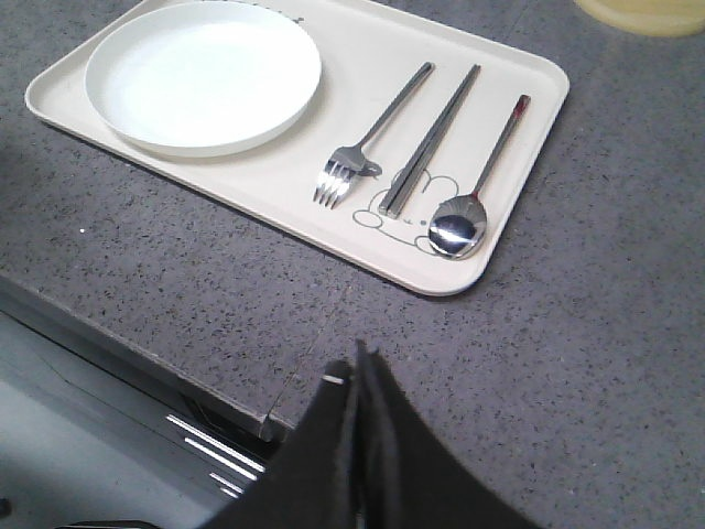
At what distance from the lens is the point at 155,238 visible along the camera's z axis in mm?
365

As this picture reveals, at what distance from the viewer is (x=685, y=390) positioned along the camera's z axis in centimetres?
31.5

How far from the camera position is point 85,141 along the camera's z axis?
0.414 m

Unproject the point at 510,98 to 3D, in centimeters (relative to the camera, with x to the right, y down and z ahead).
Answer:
(13.4, -12.7, 45.4)

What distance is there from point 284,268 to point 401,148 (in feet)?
0.453

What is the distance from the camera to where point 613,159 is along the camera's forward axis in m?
0.420

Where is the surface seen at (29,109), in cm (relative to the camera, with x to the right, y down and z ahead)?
(-25.2, -11.2, 43.2)

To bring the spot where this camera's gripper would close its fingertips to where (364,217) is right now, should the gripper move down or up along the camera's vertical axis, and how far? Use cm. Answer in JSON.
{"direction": "up", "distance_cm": 5.6}

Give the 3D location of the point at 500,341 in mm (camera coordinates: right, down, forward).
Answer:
(92, 54, 330)

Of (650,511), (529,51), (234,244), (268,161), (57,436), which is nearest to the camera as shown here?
(650,511)

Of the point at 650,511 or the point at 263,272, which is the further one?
the point at 263,272

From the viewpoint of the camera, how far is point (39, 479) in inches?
42.43

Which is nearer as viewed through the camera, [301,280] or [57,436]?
[301,280]

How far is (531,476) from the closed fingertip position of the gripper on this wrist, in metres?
0.212

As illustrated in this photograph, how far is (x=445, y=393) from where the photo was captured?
31.1 cm

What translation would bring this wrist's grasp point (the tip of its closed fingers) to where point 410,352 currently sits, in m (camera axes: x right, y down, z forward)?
(0.034, 0.028, 0.208)

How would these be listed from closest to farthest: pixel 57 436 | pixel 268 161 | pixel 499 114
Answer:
pixel 268 161, pixel 499 114, pixel 57 436

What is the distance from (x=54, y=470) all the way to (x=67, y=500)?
0.070 m

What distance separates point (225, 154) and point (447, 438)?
0.252 meters

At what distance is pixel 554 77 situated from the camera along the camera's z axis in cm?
46.0

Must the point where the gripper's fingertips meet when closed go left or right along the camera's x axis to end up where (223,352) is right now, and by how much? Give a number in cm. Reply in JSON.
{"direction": "left", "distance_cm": 7.7}

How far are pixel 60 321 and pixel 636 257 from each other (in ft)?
1.238

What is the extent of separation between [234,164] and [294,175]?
0.046 meters

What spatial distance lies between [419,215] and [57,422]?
1.067 m

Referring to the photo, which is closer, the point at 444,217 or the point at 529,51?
the point at 444,217

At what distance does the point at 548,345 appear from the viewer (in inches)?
12.95

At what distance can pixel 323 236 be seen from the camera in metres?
0.369
